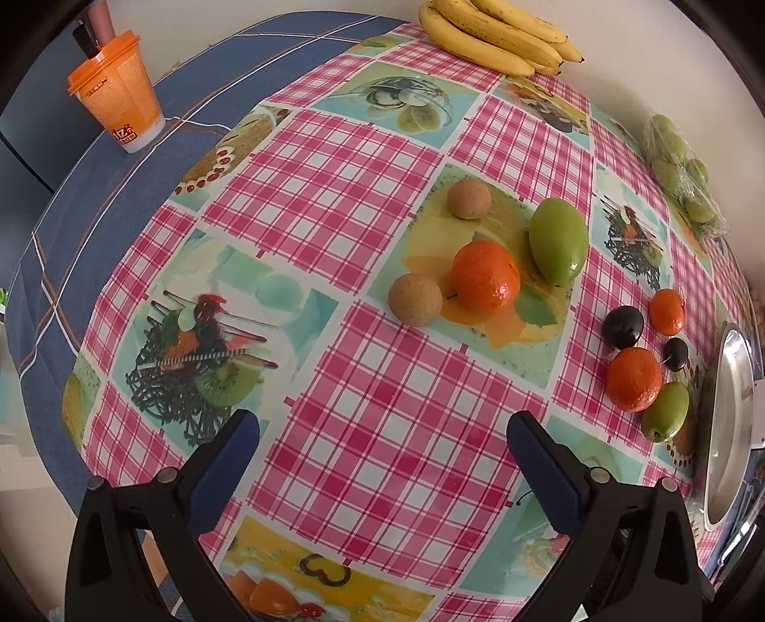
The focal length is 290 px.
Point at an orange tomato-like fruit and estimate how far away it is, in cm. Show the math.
Location: (484, 271)
Edge pixels: (471, 242), (498, 309)
Span in the image = √((498 − 471)² + (309 − 242)²) = 72 px
Physical span ≈ 3.5 cm
Distance from the camera = focal length × physical span ÷ span in the image = 290 × 3.5 ÷ 72 = 14.1 cm
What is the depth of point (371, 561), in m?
0.117
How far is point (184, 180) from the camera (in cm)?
16.7
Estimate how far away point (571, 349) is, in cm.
15.3
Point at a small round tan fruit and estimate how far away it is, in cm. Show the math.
Location: (415, 299)
Edge pixels: (388, 300), (442, 300)
Span in the image = 442 − 388 = 54 px
Physical span ≈ 2.5 cm
Distance from the camera = focal length × physical span ÷ span in the image = 290 × 2.5 ÷ 54 = 13.4 cm
